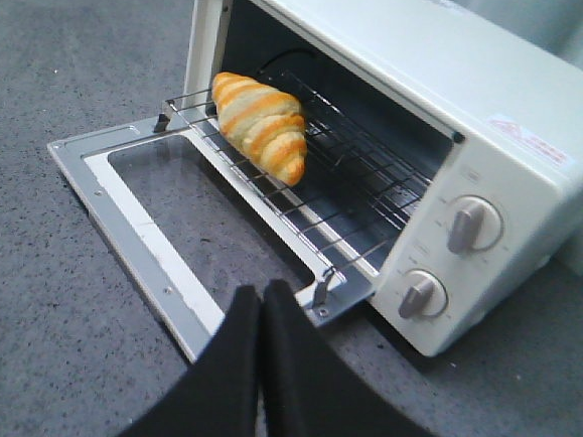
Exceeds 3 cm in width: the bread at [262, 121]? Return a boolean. True
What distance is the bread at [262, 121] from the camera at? Roughly 421 mm
